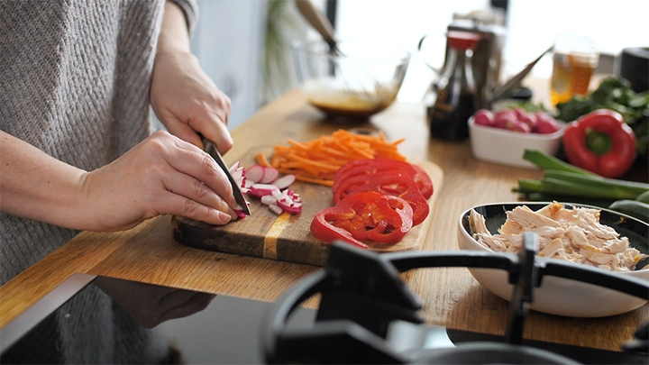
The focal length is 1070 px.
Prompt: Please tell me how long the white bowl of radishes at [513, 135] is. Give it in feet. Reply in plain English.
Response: 0.4 feet, roughly.

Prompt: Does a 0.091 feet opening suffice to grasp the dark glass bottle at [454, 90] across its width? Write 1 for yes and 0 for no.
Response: 0

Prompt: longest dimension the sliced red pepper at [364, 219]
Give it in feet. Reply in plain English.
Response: close to 0.3 feet

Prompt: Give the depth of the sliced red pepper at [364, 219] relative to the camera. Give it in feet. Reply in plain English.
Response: 3.5 feet.

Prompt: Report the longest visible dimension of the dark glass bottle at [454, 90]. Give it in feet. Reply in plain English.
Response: Maybe 0.5 feet.

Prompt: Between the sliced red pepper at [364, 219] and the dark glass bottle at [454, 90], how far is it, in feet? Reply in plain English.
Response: Best guess: 1.5 feet.

